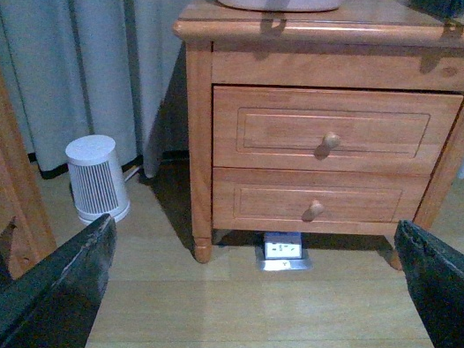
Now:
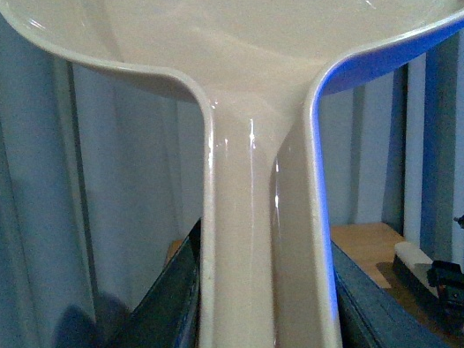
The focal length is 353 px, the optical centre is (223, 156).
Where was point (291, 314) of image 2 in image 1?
moved
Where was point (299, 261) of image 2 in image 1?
moved
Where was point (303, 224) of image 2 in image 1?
moved
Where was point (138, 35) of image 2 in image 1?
out of view
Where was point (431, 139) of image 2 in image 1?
out of view
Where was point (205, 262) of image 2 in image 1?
moved
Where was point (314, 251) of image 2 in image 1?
moved
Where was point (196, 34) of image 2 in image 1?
out of view
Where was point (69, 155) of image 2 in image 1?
out of view
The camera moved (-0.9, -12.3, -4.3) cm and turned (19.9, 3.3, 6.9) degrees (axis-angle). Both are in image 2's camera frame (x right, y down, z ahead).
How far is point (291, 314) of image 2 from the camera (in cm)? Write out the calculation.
Match in image 1: it moved, so can't triangulate
Estimated depth ~ 7.9 cm
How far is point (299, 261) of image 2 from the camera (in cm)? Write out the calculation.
Match in image 1: it moved, so can't triangulate
Estimated depth ~ 7.8 cm
